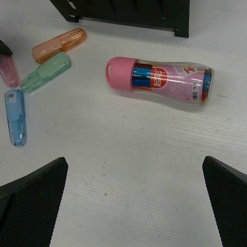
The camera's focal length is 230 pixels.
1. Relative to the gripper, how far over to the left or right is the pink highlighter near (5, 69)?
Probably 19.9 cm to the left.
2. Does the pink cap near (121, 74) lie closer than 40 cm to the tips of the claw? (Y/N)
Y
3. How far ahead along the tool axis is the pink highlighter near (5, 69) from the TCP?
That'd be 21.1 cm.
